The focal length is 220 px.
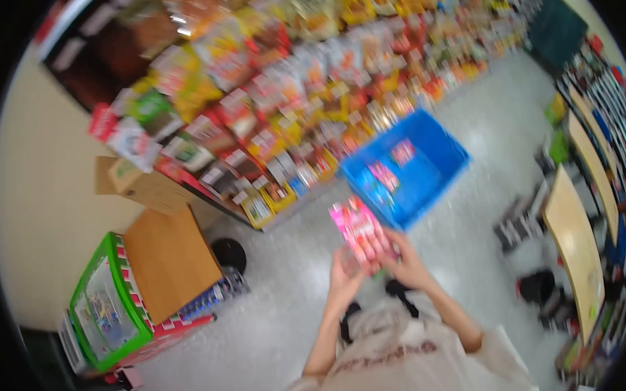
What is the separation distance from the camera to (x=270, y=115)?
880 mm

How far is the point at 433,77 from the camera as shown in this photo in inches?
53.65

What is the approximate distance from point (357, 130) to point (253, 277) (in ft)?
4.26

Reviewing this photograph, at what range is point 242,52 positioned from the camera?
0.56 meters

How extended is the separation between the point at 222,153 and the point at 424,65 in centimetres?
143.4

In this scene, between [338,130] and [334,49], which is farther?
[338,130]

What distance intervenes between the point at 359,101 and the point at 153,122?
3.563ft

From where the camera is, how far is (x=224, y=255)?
1474mm

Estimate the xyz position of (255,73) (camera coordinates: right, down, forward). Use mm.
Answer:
(-206, -431, 661)

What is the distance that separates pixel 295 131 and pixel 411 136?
65.9cm

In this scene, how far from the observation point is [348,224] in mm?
484

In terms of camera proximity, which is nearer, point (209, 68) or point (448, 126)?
point (209, 68)

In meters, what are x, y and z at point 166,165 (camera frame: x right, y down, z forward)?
(-0.518, -0.109, 0.638)

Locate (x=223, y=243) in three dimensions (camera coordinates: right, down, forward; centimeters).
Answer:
(-67.3, 35.1, 149.9)

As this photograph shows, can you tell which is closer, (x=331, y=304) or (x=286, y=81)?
(x=331, y=304)

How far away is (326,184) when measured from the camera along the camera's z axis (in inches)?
59.09

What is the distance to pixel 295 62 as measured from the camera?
0.73 meters

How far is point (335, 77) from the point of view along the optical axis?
920mm

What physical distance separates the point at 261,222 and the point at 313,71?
979 mm

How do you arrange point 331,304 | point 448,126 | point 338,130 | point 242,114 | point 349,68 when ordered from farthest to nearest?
point 448,126
point 338,130
point 349,68
point 242,114
point 331,304

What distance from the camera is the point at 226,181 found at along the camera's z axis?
1.03 m

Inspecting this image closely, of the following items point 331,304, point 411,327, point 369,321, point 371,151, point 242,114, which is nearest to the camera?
point 411,327

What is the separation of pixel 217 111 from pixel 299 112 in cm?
45.1
